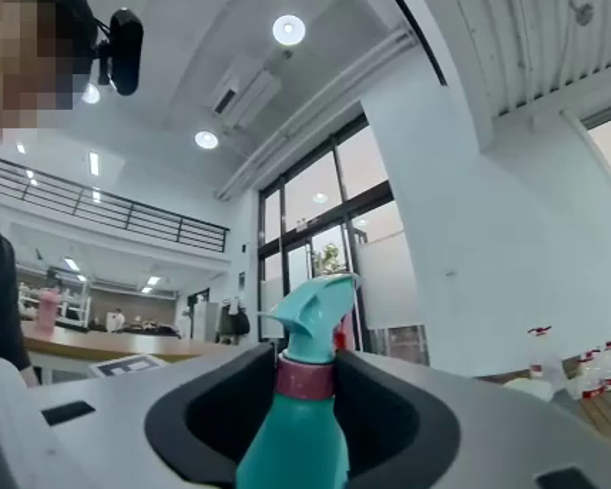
Operator: Of the spot at <460, 156> and the pink collar @ <304, 374>, which is a longer way from the camera?
[a] the spot at <460, 156>
[b] the pink collar @ <304, 374>
Robot: a
Operator: Give me the depth of the spot at <180, 117>.
[a] 12 feet
[b] 6 feet
Robot: a
Operator: Give the 3D distance separating the spot at <346, 121> and the pink collar @ <304, 374>.
[a] 7 feet
[b] 14 feet
Robot: b
Operator: How far are the spot at <460, 156> and the spot at <131, 176> from each other?
[a] 20 feet
[b] 9 feet
[c] 6 feet
[d] 13 feet
Robot: a
Operator: please estimate depth for the spot at <425, 290>
[a] 4 feet
[b] 7 feet
[c] 10 feet
[d] 5 feet
Robot: b
Operator: Next: the spot at <429, 298> or the spot at <131, 176>, which is closer to the camera?
[a] the spot at <429, 298>
[b] the spot at <131, 176>
Robot: a
Operator: what depth is the spot at <249, 141> at
[a] 15 feet
[b] 7 feet
Robot: a
Operator: Tell me how far into the scene the spot at <346, 121> sits, measured from the camera.
[a] 12 feet
[b] 20 feet
Robot: a
